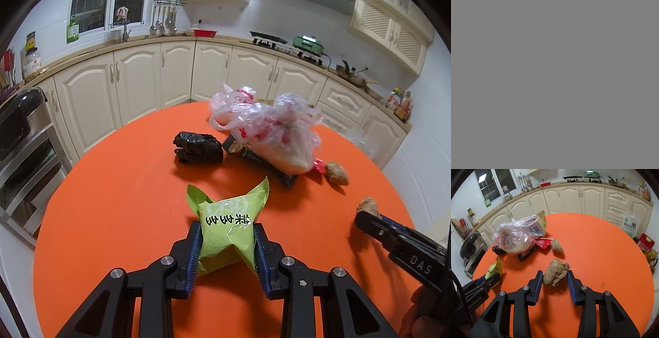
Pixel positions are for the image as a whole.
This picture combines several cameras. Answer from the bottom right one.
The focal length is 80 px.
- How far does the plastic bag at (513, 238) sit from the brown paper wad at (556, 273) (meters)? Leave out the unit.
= 0.115
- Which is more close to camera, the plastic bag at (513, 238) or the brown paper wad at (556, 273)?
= brown paper wad
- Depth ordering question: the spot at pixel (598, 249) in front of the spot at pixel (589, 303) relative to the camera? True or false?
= False.
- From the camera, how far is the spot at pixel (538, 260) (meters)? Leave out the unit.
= 0.172
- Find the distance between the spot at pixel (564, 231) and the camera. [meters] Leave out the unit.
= 0.217
